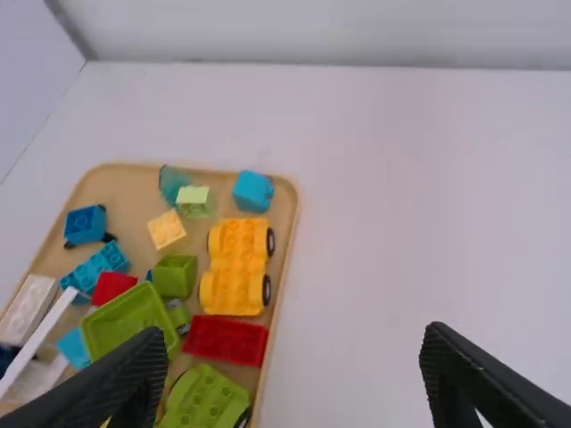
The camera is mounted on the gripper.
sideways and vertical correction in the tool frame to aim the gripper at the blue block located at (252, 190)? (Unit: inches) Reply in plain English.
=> Move 1.6 inches left and 2.3 inches down.
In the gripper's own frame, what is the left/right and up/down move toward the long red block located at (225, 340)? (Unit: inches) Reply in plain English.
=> Move 2.2 inches left and 5.7 inches down.
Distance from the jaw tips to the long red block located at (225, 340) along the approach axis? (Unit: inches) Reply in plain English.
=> Around 5.6 inches to go.
